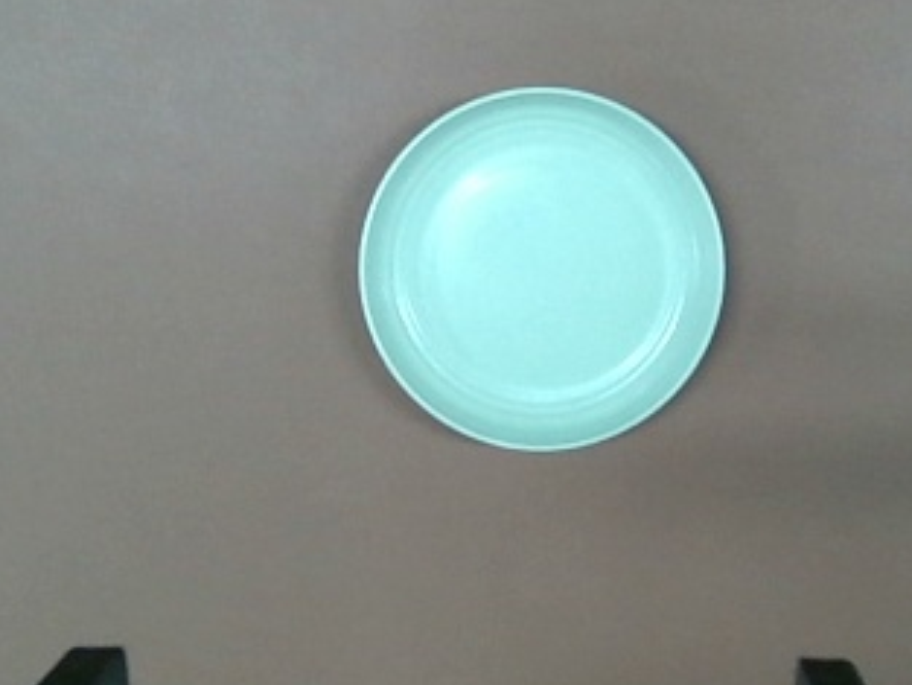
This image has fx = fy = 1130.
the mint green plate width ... 19.9 centimeters
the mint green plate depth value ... 63.6 centimeters
